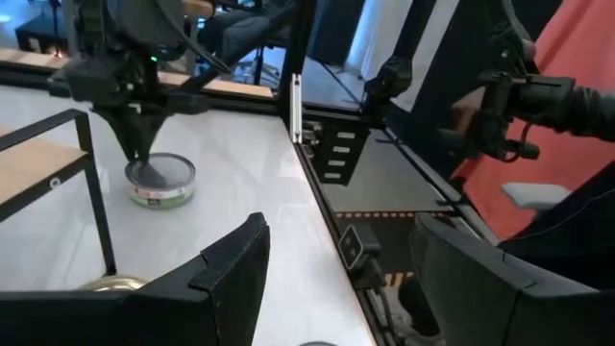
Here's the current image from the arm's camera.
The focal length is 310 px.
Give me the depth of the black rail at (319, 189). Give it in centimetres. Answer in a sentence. The black rail at (319, 189) is at a depth of 53.6 centimetres.
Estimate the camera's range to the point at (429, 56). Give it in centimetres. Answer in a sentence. The point at (429, 56) is at a depth of 252.4 centimetres.
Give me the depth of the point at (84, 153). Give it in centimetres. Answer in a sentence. Measured from the camera, the point at (84, 153) is 23.7 centimetres away.
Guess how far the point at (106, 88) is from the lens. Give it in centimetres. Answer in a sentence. The camera is separated from the point at (106, 88) by 31.8 centimetres.
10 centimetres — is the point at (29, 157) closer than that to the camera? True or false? false
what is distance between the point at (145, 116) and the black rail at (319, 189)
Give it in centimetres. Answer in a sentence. The vector from the point at (145, 116) to the black rail at (319, 189) has a length of 28.6 centimetres.
